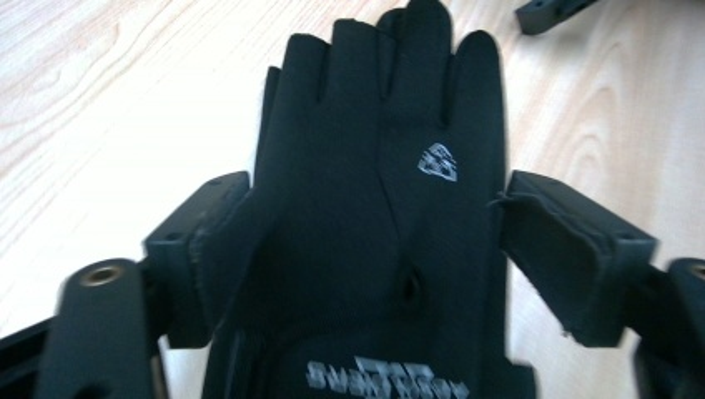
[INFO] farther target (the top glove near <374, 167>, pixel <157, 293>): the top glove near <374, 167>
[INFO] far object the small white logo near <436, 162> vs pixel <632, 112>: pixel <632, 112>
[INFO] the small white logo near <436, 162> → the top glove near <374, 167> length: 2.8 centimetres
